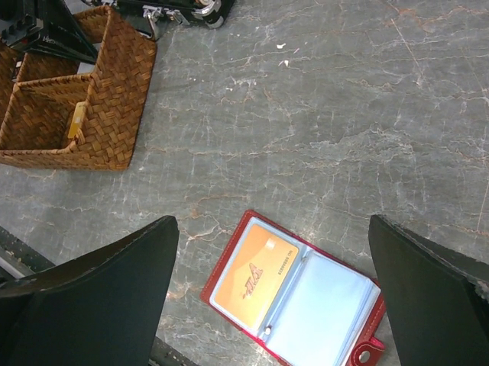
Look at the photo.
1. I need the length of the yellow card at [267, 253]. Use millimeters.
85
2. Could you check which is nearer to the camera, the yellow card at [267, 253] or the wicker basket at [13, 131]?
yellow card
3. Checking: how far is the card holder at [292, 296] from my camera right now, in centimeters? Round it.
29
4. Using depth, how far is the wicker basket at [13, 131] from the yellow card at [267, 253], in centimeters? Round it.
38
